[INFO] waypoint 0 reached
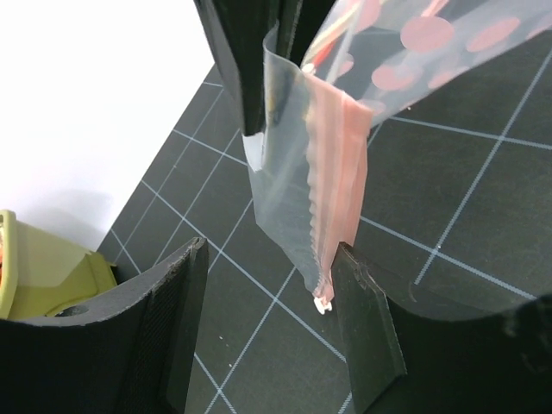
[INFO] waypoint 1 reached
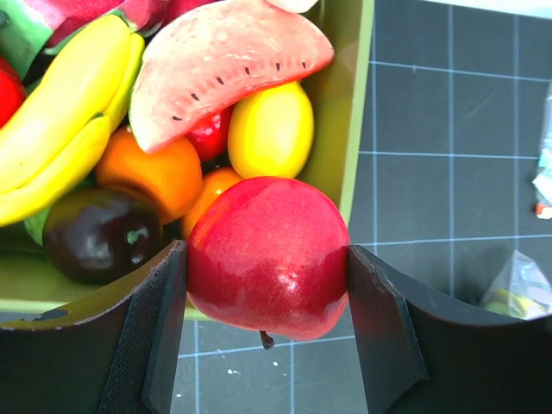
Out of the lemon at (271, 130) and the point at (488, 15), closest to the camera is the lemon at (271, 130).
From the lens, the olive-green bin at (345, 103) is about 22.1 centimeters away.
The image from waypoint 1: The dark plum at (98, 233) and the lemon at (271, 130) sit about 13.0 centimeters from each other.
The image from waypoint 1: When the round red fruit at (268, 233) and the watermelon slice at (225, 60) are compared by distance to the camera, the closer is the round red fruit.
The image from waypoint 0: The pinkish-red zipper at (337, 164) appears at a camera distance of 9.2 centimeters.
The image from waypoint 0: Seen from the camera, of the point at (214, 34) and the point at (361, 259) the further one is the point at (361, 259).
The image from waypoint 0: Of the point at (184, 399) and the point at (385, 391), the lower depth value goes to the point at (385, 391).
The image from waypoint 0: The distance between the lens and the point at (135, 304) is 7.9 centimeters.
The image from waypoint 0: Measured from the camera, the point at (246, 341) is 33.1 centimeters away.
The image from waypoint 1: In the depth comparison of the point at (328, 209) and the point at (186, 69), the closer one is the point at (328, 209).
